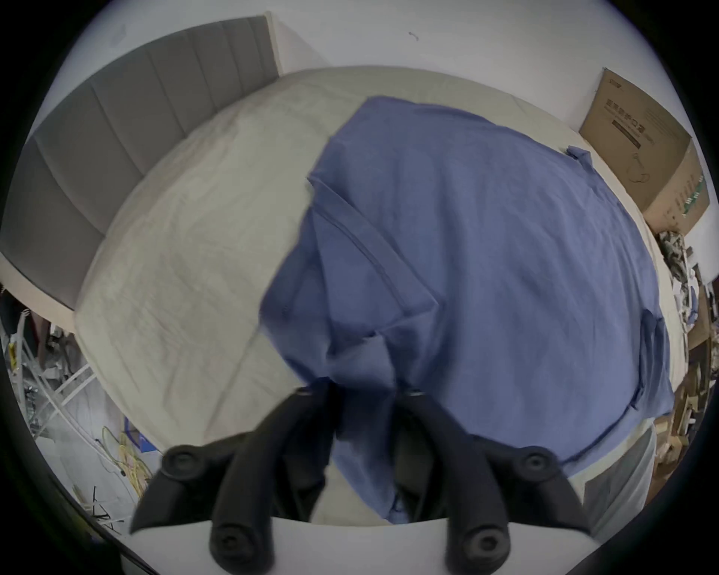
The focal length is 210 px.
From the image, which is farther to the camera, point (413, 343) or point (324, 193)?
point (324, 193)

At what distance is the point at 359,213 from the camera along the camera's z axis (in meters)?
0.19

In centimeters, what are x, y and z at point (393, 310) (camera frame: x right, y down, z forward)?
(2.6, 1.7, 15.9)

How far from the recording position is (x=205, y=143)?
0.866ft

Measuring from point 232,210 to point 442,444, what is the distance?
0.765 ft

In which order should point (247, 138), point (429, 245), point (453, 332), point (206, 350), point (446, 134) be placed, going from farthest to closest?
point (247, 138) → point (446, 134) → point (429, 245) → point (453, 332) → point (206, 350)

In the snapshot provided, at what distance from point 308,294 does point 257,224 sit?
0.08 metres

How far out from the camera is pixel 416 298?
0.525 feet

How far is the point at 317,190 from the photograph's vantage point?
0.591 feet

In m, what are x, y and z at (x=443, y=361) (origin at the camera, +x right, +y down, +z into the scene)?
(0.065, 0.057, 0.150)

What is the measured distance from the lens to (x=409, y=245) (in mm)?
180

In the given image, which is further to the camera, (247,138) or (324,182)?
(247,138)

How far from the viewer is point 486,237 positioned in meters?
0.18

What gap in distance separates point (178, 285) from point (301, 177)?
0.15 m

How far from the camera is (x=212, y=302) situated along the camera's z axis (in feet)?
0.44

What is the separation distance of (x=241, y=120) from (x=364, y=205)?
363mm

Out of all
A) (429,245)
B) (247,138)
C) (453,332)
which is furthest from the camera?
(247,138)

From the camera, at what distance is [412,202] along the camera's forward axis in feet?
0.64

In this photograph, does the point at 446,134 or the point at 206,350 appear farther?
the point at 446,134

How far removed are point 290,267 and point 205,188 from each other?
0.17 meters

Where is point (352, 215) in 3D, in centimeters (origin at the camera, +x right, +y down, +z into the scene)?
(-0.7, -6.7, 18.8)

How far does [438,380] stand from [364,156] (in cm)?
23.1

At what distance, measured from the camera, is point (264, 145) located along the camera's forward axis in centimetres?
22.8
